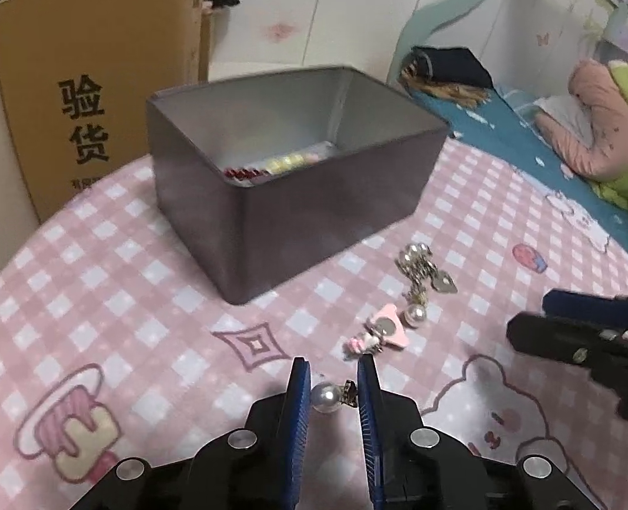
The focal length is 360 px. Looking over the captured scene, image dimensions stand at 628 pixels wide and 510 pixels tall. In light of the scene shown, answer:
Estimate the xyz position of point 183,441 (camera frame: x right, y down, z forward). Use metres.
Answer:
(-0.050, 0.070, 0.119)

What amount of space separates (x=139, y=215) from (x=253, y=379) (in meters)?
0.119

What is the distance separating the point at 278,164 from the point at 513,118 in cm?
152.9

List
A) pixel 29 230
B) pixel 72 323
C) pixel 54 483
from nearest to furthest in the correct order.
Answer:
1. pixel 54 483
2. pixel 72 323
3. pixel 29 230

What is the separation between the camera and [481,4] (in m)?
1.196

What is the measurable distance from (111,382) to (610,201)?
1588mm

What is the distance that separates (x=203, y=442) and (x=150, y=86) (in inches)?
29.11

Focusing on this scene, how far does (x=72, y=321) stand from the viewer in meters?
0.142

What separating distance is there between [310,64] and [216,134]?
53.77 inches

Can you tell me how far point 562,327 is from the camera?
12.2 centimetres

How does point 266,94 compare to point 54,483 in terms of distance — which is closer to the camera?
point 54,483

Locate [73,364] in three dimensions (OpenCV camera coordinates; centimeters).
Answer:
(-10.6, 4.5, 12.8)

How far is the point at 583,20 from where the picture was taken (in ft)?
3.951

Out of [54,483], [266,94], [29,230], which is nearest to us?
[54,483]

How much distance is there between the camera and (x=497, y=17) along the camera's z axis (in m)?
1.242

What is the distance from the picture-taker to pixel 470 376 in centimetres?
15.8

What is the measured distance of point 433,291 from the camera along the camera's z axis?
193 mm

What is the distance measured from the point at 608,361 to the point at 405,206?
0.489ft

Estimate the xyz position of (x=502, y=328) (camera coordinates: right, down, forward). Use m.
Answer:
(0.106, 0.040, 0.182)

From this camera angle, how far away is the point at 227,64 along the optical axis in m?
1.251

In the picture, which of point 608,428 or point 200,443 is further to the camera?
point 608,428

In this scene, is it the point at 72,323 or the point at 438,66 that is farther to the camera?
the point at 438,66

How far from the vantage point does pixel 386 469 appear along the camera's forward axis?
66 mm
